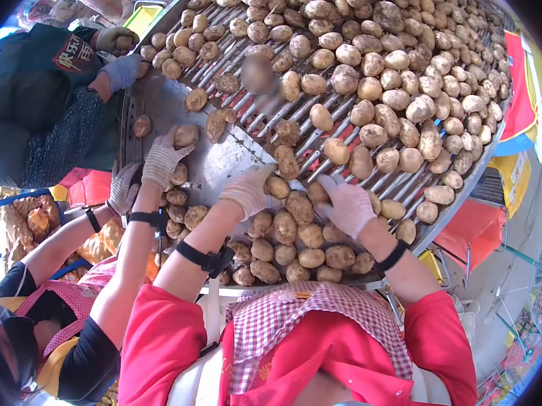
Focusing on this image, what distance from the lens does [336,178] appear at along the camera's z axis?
406 mm

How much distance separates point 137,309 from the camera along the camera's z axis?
22.6cm

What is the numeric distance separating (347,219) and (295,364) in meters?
0.277

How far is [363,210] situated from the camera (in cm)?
36.6

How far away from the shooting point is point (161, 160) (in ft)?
1.387

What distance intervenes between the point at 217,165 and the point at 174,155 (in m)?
0.110

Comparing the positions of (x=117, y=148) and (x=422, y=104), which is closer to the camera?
(x=422, y=104)

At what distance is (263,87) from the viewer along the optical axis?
0.405 metres

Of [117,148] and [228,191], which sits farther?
[117,148]

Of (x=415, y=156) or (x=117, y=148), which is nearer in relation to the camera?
(x=415, y=156)

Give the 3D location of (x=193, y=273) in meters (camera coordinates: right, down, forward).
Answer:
(-0.129, 0.118, 0.317)

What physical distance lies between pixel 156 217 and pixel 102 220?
212 millimetres

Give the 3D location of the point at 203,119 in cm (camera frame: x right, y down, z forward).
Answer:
(-17.0, -21.2, 47.6)

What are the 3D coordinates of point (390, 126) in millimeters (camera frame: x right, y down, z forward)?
(260, -166, 374)

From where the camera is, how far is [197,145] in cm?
50.3

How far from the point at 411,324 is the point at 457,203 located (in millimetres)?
355

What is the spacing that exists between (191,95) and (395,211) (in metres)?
0.544

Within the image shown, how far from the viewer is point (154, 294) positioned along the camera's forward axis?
0.837 ft

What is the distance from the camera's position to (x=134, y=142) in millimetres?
503

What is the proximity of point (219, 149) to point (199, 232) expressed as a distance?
24.4cm

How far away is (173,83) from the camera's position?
17.90 inches
